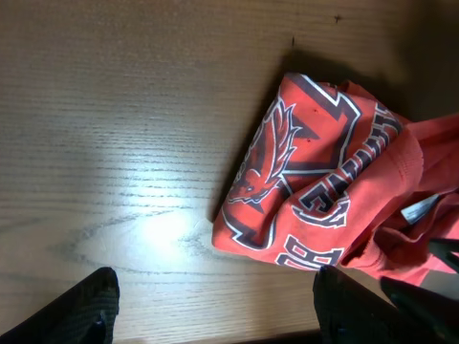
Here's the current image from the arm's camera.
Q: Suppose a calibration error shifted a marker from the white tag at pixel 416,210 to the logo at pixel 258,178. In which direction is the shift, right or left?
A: left
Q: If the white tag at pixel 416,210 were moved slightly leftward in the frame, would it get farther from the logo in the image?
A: no
